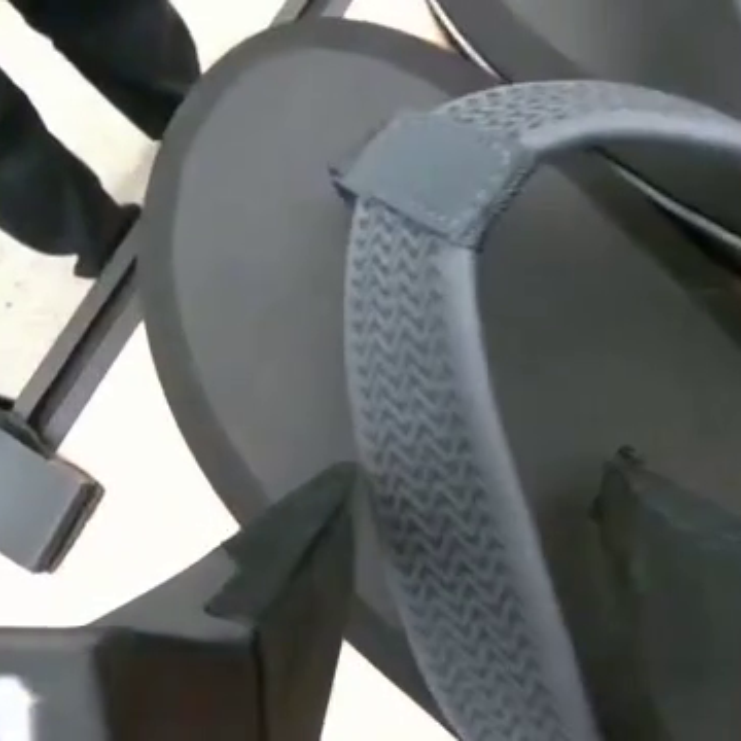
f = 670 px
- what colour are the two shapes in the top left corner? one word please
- black
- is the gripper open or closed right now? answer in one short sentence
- the gripper is open, with its jaws spread apart.
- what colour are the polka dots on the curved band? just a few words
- no polka dots, it's a zigzag pattern
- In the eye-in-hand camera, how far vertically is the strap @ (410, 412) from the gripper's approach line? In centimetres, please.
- Up by 1.8 cm.
